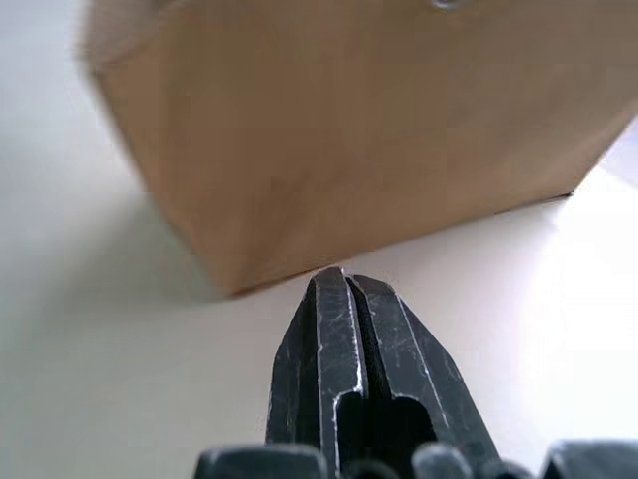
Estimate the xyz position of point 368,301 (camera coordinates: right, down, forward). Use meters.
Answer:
(0.010, 0.011, 0.074)

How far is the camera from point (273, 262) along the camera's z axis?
155mm

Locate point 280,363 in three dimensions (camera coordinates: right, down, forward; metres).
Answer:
(-0.006, 0.021, 0.066)

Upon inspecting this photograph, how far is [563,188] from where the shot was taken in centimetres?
20.2

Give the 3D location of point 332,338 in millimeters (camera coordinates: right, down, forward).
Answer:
(3, 16, 65)

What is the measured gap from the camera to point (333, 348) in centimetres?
6.3

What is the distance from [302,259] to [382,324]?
9.0 cm

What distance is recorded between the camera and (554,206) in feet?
0.64

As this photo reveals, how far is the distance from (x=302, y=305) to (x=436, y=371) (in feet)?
0.09

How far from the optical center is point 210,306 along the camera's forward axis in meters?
0.15

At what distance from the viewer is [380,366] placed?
6.2cm

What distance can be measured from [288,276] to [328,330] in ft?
0.30

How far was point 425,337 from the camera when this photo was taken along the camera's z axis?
0.227 ft

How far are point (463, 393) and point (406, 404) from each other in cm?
1.1

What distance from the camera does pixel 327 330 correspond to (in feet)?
0.22

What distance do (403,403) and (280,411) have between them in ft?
0.06

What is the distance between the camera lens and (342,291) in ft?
0.25

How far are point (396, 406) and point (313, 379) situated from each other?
1.3 cm
